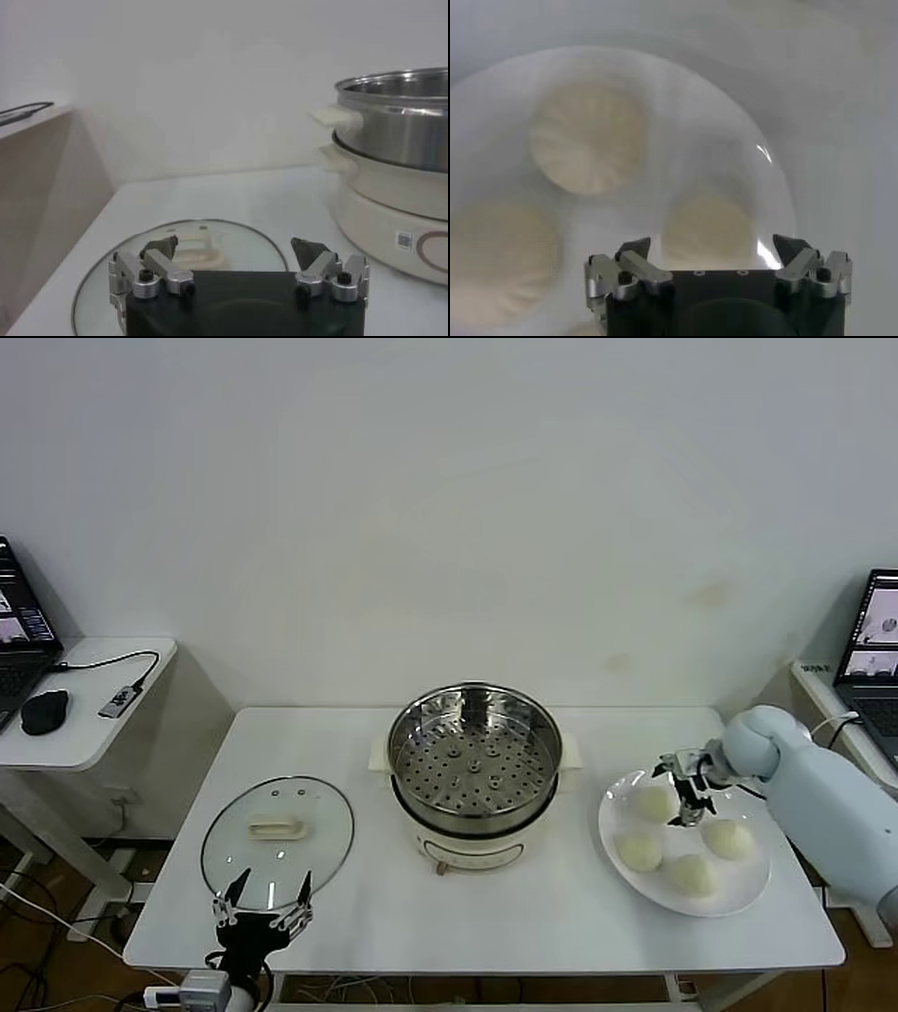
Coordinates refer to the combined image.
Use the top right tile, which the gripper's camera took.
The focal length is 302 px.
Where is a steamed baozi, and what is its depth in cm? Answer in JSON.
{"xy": [592, 137], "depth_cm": 22.9}
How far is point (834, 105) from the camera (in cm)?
31.1
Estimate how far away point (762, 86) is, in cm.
28.3
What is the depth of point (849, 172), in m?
0.320
